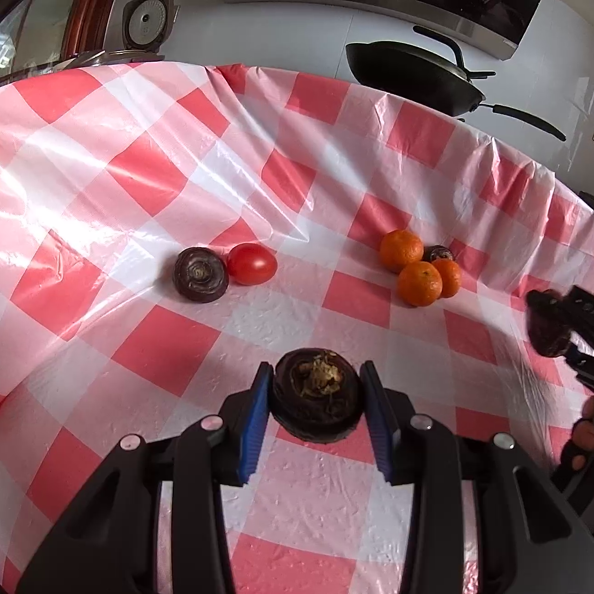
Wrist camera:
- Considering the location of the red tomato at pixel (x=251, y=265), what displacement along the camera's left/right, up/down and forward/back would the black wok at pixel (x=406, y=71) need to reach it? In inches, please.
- Left 8.2 inches; down 15.2 inches; back 6.0 inches.
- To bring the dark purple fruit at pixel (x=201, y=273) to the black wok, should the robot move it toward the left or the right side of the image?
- Right.
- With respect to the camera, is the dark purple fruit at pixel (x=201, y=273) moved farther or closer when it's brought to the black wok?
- Farther.
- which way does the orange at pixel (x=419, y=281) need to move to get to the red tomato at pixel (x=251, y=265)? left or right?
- Left.
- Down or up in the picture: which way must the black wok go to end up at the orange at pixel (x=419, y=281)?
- Down.
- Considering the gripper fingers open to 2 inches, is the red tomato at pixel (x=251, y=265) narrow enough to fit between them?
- Yes.
